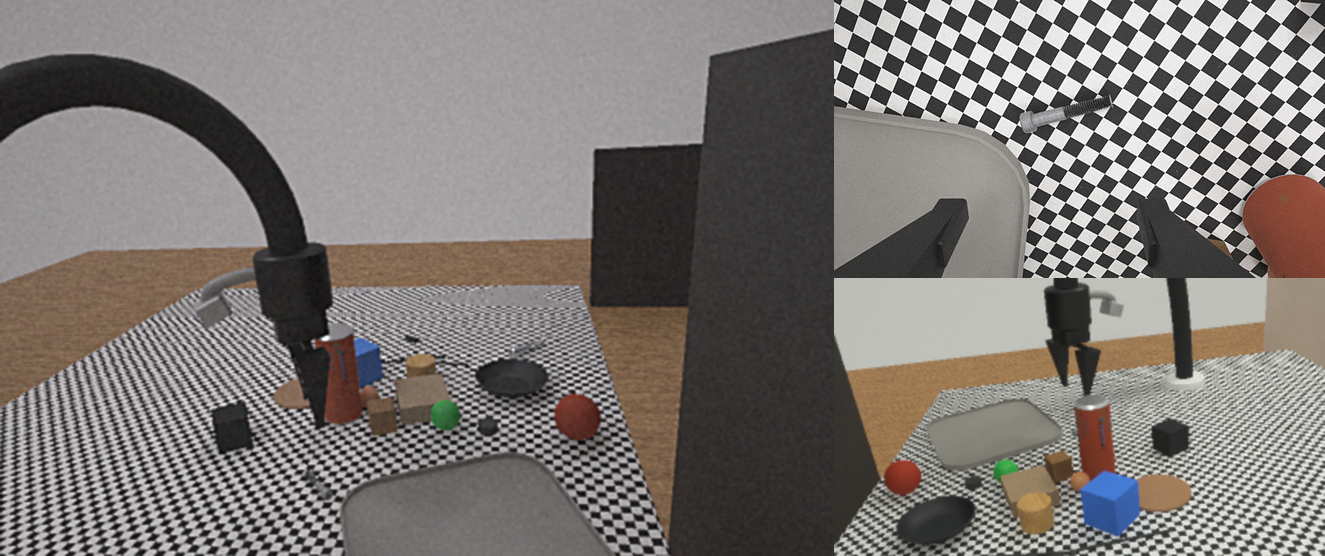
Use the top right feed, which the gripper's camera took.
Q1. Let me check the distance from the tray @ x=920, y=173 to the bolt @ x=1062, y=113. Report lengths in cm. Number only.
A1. 10.3

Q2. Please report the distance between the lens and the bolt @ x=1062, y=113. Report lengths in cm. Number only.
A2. 22.0

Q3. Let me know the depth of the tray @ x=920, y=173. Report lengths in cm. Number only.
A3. 24.6

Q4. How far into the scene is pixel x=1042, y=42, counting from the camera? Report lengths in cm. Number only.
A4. 21.5

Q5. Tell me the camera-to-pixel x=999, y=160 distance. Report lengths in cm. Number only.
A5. 24.0

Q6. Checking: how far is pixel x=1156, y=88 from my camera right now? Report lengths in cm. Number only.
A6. 22.2

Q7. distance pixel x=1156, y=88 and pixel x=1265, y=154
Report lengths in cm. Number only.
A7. 8.0

